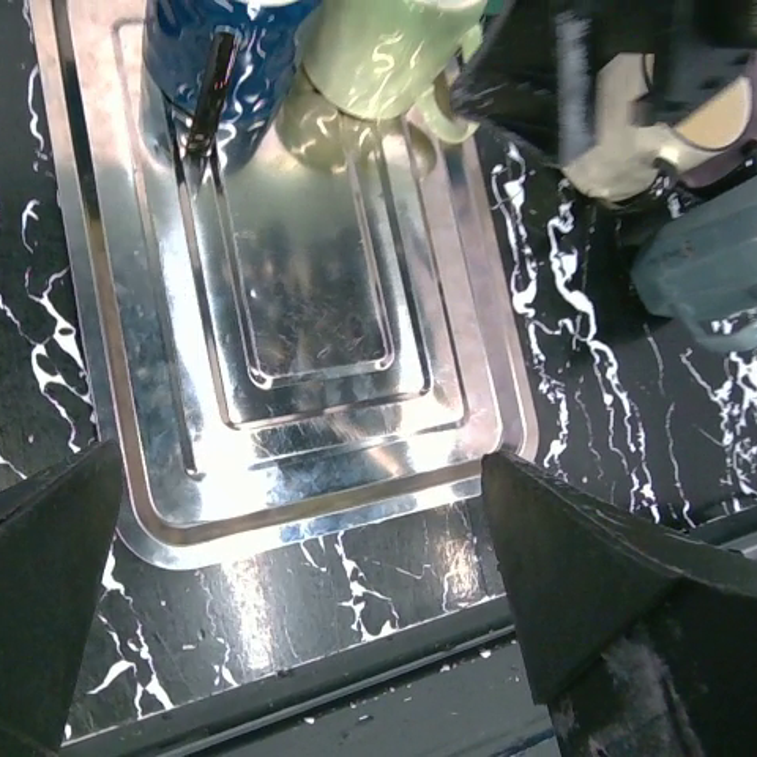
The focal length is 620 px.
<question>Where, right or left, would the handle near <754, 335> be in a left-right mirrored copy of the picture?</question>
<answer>Left</answer>
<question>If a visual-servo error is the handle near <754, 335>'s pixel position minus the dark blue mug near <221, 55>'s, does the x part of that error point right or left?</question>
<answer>Right</answer>
